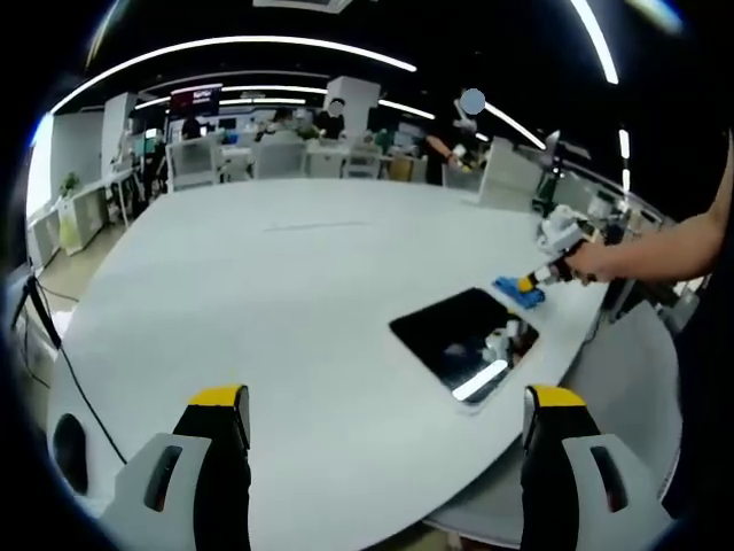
Q: Which has the larger distance to the camera, the surface at (452,481) or the surface at (251,88)?
A: The surface at (251,88).
Q: the depth at the surface at (198,207), in cm?
A: Approx. 62.0 cm.
Q: How far away from the viewer does the surface at (532,277) sit, in cm?
A: Approx. 40.5 cm.
